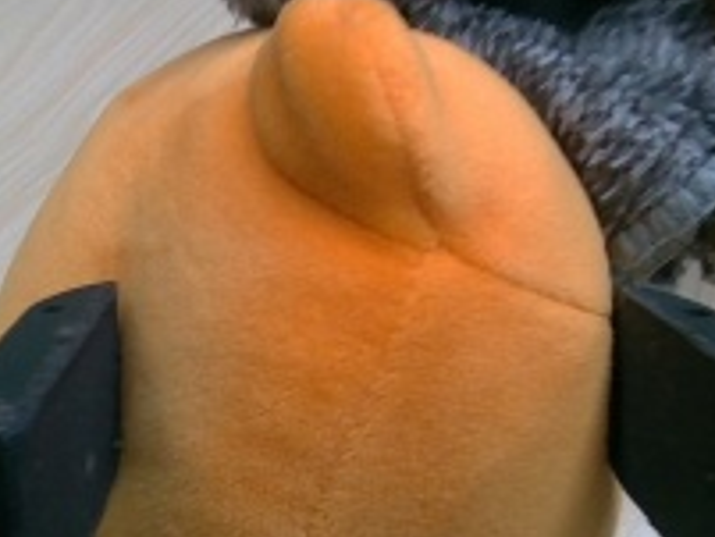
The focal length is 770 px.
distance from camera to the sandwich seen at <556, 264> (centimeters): No sandwich in view
the surface at <709, 488> depth estimate (centimeters): 8
